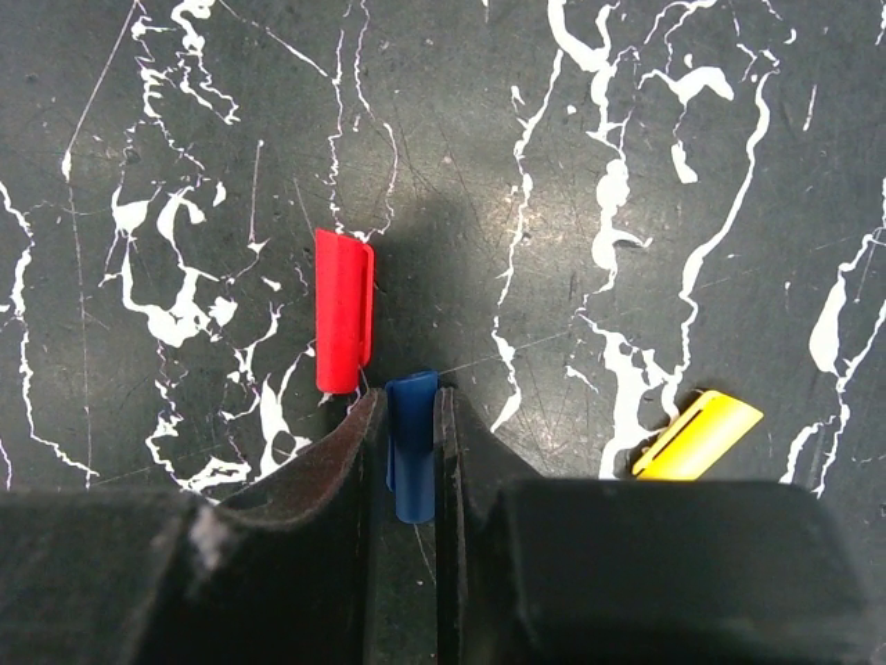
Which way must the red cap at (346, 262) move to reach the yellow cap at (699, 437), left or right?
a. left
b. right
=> b
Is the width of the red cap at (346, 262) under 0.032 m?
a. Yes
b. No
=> a
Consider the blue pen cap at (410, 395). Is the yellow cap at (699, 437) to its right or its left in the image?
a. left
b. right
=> b
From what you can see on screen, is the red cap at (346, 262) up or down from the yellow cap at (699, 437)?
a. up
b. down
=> a
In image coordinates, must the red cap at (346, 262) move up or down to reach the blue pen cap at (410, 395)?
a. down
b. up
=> a
